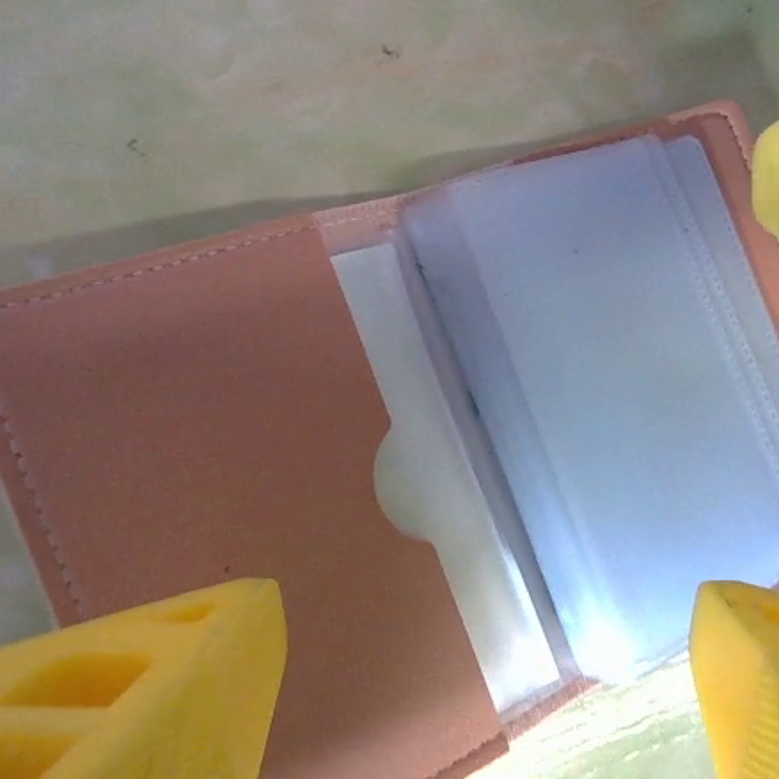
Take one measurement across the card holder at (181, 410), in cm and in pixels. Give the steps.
Physical size: about 8.0 cm
Opposite edges: (49, 592), (490, 446)
Apparent size = sqrt((490 - 49)^2 + (592 - 446)^2) = 465 px
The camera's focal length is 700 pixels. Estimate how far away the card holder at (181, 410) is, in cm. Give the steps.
Distance = focal length * physical size / apparent size = 700 * 8.0 / 465 = 12.0 cm
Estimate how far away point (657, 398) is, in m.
0.142
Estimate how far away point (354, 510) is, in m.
0.126
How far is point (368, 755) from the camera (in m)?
0.124
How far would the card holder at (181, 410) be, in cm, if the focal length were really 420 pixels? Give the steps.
Distance = focal length * physical size / apparent size = 420 * 8.0 / 465 = 7.2 cm
